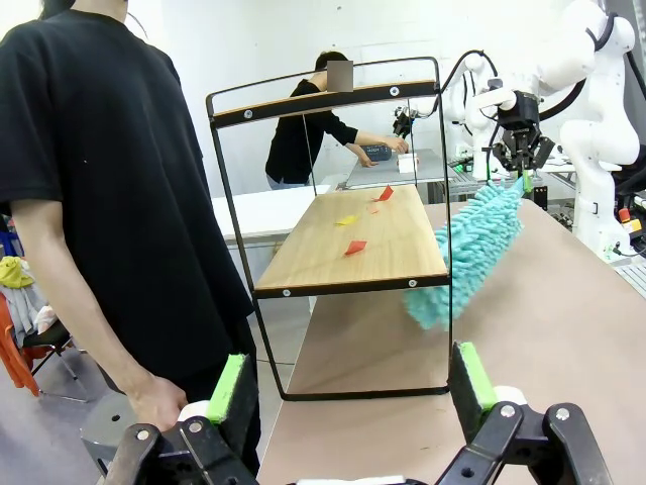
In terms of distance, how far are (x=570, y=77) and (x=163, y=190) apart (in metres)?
0.751

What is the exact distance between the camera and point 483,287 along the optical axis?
601mm

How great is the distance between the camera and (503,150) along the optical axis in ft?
2.038

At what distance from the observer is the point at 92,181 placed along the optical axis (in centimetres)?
37.2

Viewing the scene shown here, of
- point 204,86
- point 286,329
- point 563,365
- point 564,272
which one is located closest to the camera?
point 563,365

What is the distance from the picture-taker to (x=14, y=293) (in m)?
1.459

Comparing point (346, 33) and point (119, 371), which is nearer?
point (119, 371)

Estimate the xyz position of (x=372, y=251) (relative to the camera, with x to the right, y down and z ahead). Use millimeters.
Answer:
(55, 3, 416)

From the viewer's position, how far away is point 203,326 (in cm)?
51.5

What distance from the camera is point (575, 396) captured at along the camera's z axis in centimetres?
33.3

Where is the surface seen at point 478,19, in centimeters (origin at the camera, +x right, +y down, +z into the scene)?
(148.2, -219.2, 280.6)

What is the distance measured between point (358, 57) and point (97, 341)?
341.0 cm

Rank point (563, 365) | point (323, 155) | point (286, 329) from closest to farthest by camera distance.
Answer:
point (563, 365) → point (286, 329) → point (323, 155)

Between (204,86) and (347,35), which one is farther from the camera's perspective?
(347,35)

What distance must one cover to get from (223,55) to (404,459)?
9.789 ft

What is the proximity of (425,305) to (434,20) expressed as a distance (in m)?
3.449

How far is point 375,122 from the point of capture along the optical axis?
3354mm

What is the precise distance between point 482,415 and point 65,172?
0.458 m

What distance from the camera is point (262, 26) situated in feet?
10.111

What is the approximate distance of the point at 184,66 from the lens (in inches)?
80.79

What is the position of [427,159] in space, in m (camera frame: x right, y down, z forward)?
(0.683, -0.590, 2.315)

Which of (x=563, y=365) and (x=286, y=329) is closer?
(x=563, y=365)

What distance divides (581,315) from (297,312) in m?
1.931
